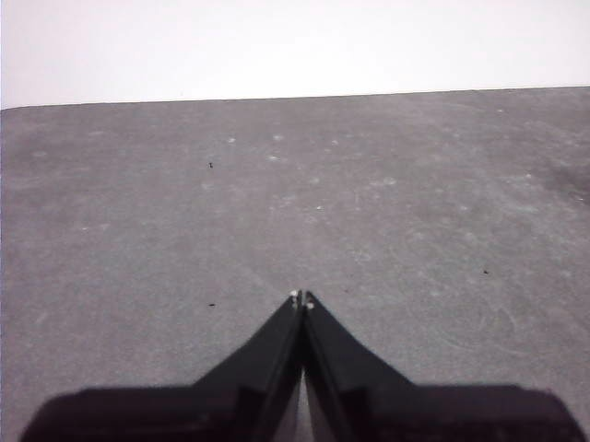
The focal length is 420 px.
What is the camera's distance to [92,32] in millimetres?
673

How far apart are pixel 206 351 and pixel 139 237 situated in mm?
155

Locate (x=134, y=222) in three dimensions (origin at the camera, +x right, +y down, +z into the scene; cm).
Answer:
(-16.2, 0.1, 40.5)

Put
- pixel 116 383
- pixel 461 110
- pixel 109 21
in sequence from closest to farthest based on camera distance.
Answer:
pixel 116 383 < pixel 109 21 < pixel 461 110

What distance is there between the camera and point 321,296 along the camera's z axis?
321mm

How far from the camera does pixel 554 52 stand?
0.83 m

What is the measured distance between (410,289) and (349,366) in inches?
10.13

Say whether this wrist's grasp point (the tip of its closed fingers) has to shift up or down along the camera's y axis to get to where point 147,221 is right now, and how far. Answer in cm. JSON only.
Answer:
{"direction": "up", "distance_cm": 2.7}

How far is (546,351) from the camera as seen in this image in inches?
11.03

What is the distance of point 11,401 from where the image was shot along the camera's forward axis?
0.791 feet

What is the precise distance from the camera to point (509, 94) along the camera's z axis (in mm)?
827

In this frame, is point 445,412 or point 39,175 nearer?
point 445,412

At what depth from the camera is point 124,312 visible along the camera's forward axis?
0.30 metres

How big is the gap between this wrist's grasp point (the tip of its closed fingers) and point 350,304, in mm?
189

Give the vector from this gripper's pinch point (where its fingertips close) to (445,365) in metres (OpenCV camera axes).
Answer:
(0.092, 0.065, 0.136)

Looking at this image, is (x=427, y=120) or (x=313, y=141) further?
(x=427, y=120)

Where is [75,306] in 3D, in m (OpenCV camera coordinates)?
(-0.166, 0.062, 0.308)

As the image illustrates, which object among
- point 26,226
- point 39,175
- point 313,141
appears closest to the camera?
point 26,226

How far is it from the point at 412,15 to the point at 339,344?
78.4cm

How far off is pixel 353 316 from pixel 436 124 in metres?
0.46

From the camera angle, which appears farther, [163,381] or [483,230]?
[483,230]

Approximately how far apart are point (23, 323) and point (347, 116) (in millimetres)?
543

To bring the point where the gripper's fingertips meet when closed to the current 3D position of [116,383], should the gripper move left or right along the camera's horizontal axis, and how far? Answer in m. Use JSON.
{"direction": "left", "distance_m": 0.111}

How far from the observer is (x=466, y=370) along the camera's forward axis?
26.6 centimetres

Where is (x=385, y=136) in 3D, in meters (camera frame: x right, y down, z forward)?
(0.124, -0.126, 0.617)

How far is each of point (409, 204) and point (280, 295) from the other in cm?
19.4

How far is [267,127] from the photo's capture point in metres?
0.64
